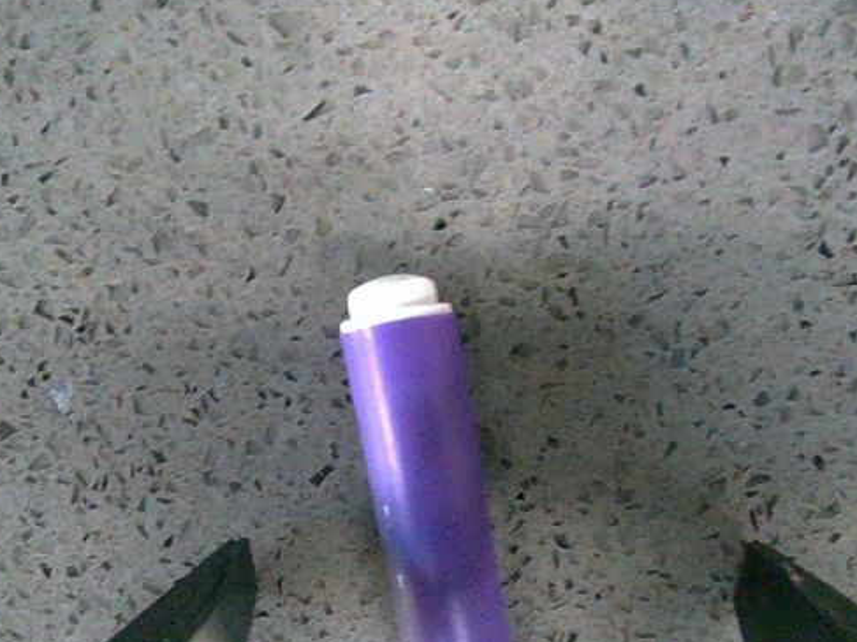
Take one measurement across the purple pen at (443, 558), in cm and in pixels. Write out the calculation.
True size ≈ 1.5 cm
Edges: (387, 569), (495, 549)
Size in the image = √((495 - 387)² + (569 - 549)²) = 110 px
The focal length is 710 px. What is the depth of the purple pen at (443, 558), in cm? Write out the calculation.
Depth = focal length · true size / size in the image = 710 · 1.5 / 110 = 9.7 cm
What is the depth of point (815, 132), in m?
0.10
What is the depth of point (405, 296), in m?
0.09
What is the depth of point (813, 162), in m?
0.10
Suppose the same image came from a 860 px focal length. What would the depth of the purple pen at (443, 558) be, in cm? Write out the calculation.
Depth = focal length · true size / size in the image = 860 · 1.5 / 110 = 11.7 cm
